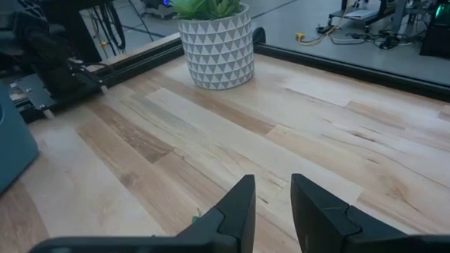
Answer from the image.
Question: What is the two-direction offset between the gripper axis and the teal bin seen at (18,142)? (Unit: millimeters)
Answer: left 328 millimeters, then down 68 millimeters

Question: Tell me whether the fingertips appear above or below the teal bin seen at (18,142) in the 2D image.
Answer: below

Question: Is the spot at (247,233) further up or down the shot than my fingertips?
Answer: down

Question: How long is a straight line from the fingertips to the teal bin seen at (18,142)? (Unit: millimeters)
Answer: 401 millimeters

